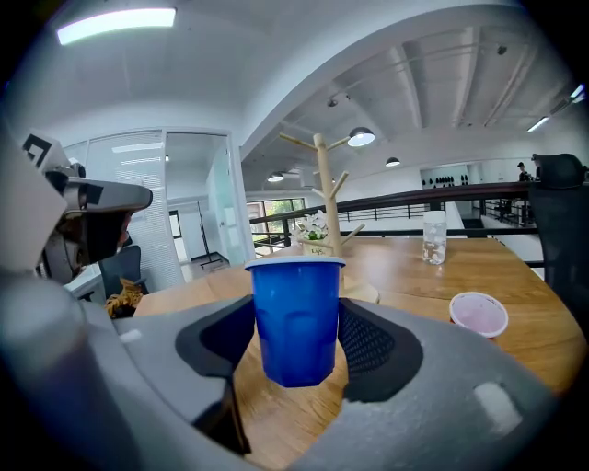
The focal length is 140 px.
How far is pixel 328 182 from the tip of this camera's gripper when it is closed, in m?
0.205

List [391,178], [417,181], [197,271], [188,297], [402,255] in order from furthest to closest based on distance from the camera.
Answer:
[391,178], [417,181], [197,271], [402,255], [188,297]

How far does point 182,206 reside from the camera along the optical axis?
11.943ft

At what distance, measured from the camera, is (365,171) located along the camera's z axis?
5709mm

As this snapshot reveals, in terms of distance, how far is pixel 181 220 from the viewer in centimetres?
366.6

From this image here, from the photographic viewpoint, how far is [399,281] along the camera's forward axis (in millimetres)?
274

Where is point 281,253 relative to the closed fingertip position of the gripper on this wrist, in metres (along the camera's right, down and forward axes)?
(-0.063, 0.064, 0.590)

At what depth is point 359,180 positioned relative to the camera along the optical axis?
6.133 m

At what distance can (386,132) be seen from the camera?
153.42 inches

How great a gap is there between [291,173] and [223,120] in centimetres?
328.7

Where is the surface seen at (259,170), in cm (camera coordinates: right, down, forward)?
(-133.7, -224.6, 487.5)

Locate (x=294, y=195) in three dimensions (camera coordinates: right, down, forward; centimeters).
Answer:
(0.7, -166.0, 643.2)

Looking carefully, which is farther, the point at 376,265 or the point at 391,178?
the point at 391,178

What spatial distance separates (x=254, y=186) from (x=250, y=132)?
337.0 cm

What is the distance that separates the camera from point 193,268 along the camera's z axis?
3236 millimetres

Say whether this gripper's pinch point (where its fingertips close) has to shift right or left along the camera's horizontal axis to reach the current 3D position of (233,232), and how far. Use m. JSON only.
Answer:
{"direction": "left", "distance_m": 0.976}

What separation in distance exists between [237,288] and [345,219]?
7328 mm

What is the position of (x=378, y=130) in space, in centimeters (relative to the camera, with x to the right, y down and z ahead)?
(291.7, -349.6, 376.6)

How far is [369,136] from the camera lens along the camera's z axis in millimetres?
1986

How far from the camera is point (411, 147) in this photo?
13.161 feet

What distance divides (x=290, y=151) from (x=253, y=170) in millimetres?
1514

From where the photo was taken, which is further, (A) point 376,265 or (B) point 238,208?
(B) point 238,208

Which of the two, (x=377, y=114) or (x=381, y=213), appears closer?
(x=377, y=114)

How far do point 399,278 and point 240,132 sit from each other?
251.2cm

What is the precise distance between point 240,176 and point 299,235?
1.780 m

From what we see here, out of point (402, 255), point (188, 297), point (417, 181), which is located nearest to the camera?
point (188, 297)

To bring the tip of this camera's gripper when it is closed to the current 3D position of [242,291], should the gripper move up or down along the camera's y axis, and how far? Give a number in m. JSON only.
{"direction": "down", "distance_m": 0.122}
